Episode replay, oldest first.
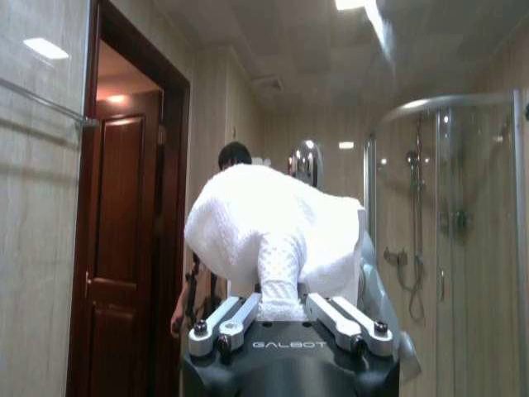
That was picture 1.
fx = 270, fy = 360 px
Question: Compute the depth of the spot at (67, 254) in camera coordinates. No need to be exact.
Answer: 4 feet

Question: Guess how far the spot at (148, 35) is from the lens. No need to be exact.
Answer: 5 feet

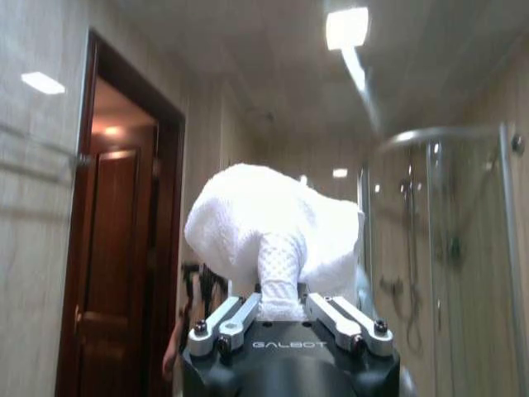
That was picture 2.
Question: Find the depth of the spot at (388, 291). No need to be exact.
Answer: 7 feet

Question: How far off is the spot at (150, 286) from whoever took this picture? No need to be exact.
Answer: 6 feet

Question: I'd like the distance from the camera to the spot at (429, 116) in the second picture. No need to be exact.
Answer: 8 feet

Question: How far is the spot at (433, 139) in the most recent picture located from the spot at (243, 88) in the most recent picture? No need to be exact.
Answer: 5 feet

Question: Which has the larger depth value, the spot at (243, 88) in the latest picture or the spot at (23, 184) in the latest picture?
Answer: the spot at (243, 88) in the latest picture

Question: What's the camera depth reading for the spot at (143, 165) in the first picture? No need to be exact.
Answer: 6 feet

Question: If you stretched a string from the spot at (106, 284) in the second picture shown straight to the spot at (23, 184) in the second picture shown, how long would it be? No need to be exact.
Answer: 3 feet

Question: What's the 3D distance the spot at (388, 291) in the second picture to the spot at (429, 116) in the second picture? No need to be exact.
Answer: 4 feet

